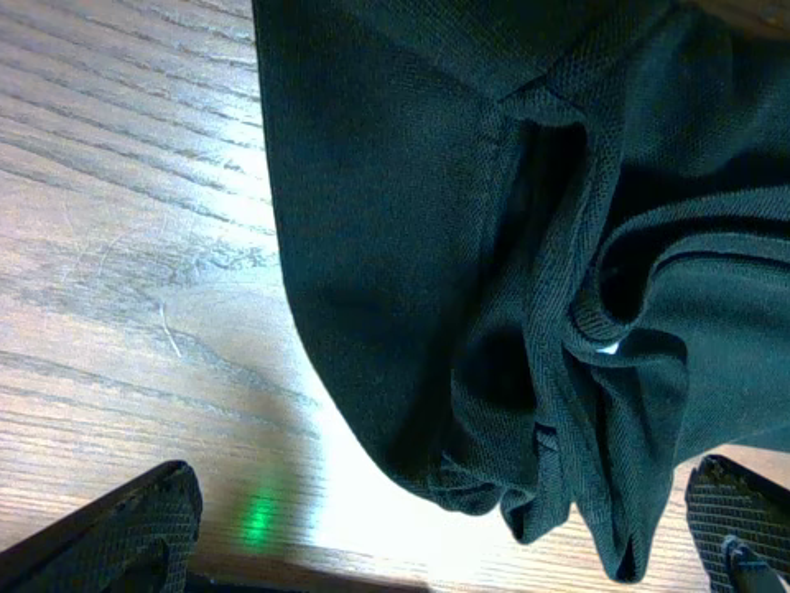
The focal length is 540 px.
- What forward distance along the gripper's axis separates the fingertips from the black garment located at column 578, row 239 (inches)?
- About 2.2 in, forward only.
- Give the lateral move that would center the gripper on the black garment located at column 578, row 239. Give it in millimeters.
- Probably 34 mm to the right.
